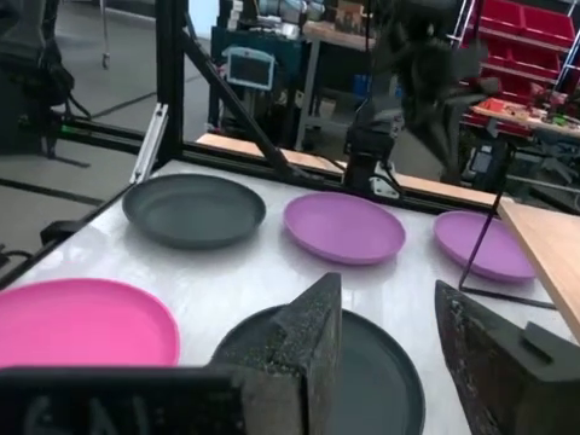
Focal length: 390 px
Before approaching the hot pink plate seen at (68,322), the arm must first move 0.27 m left and 0.16 m down.
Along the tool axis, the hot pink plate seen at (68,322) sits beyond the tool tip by 0.21 m.
